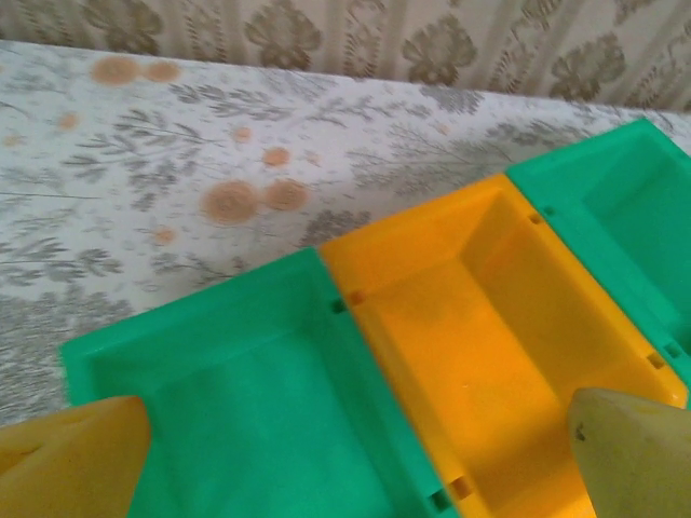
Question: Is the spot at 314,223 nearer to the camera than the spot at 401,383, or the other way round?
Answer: the spot at 401,383

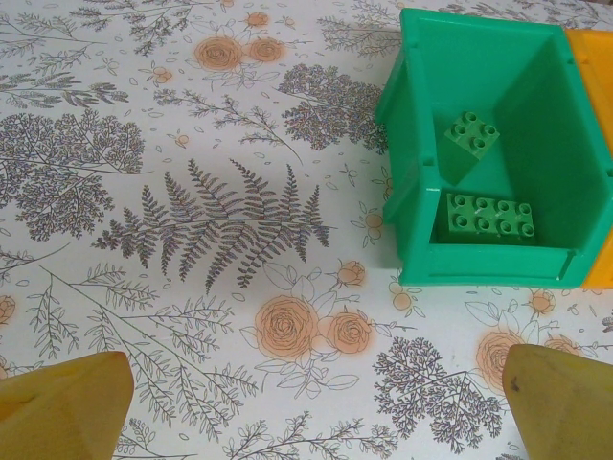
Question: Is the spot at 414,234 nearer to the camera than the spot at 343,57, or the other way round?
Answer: the spot at 414,234

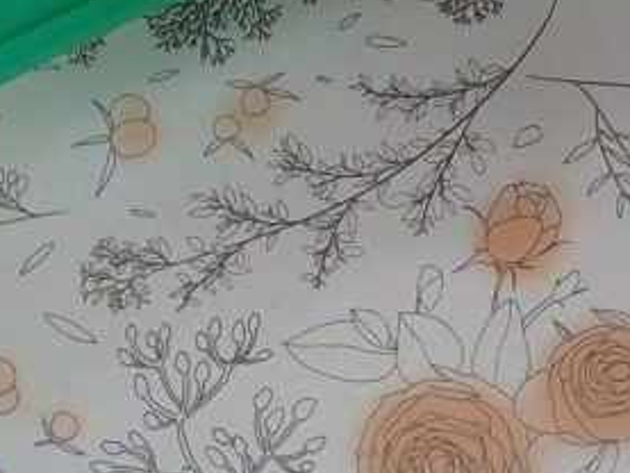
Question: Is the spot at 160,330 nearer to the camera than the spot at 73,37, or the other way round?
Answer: the spot at 73,37

